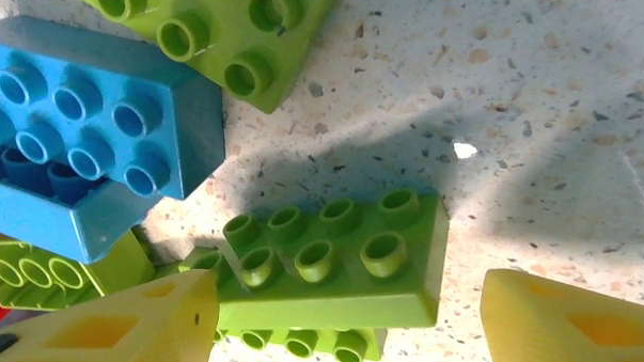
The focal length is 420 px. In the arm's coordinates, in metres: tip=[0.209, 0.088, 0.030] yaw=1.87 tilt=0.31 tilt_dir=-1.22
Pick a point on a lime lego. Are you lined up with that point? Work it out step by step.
Lime lego: at (341, 270)
Going straight down, the gripper lands at: (348, 289)
Offset right in the picture ~ -0.003 m
Offset up in the picture ~ 0.004 m
Picture right, in the arm's axes = (cos(yaw), sin(yaw)) = (cos(1.87), sin(1.87)) = (-0.295, 0.956)
Picture up, in the arm's axes = (-sin(yaw), cos(yaw)) = (-0.956, -0.295)
Move = offset right * picture right + offset up * picture up = -0.003 * (-0.295, 0.956) + 0.004 * (-0.956, -0.295) = (-0.003, -0.004) m
New position = tip + move = (0.209, 0.088) + (-0.003, -0.004) = (0.206, 0.084) m
Length of the move = sqrt((-0.003)**2 + (-0.004)**2) = 0.005 m
Lined up (within 0.02 m)? 0.005 < 0.02, so yes
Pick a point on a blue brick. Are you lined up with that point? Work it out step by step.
Blue brick: at (96, 131)
Going straight down, the gripper lands at: (348, 289)
Offset right in the picture ~ -0.065 m
Offset up in the picture ~ 0.028 m
Picture right, in the arm's axes = (cos(yaw), sin(yaw)) = (cos(1.87), sin(1.87)) = (-0.295, 0.956)
Picture up, in the arm's axes = (-sin(yaw), cos(yaw)) = (-0.956, -0.295)
Move = offset right * picture right + offset up * picture up = -0.065 * (-0.295, 0.956) + 0.028 * (-0.956, -0.295) = (-0.008, -0.070) m
New position = tip + move = (0.209, 0.088) + (-0.008, -0.070) = (0.201, 0.018) m
Length of the move = sqrt((-0.008)**2 + (-0.070)**2) = 0.070 m
Lined up (within 0.02 m)? 0.070 >= 0.02, so no
